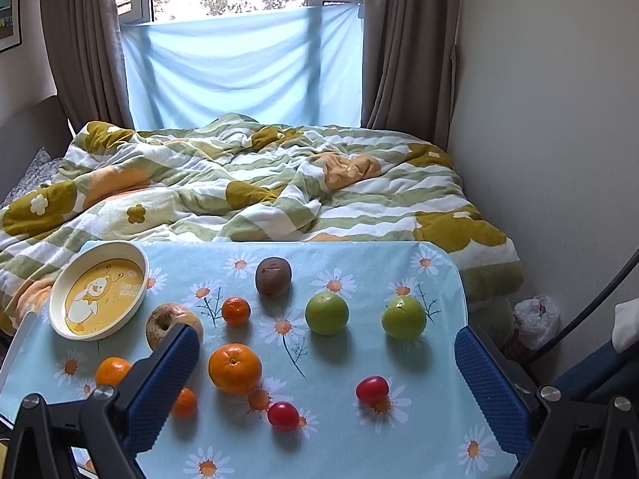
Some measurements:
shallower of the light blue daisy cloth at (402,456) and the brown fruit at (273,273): light blue daisy cloth
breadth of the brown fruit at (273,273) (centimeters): 5
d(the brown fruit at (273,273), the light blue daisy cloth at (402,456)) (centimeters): 28
